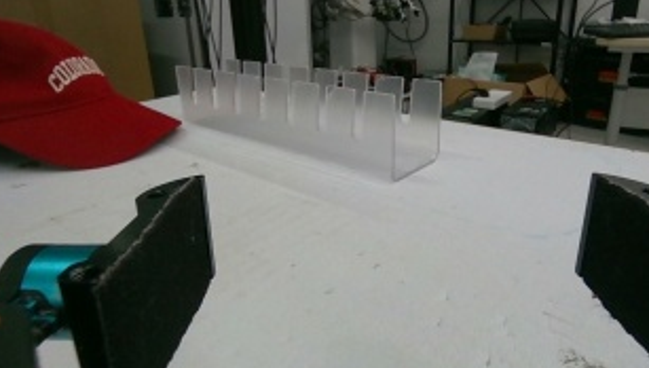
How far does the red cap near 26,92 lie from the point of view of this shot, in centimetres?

around 44 centimetres

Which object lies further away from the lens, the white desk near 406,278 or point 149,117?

point 149,117

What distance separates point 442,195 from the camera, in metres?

around 0.32 metres

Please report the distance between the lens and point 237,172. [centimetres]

around 38 centimetres

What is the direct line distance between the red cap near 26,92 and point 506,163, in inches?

around 17 inches

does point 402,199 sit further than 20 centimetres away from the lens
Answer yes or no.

yes

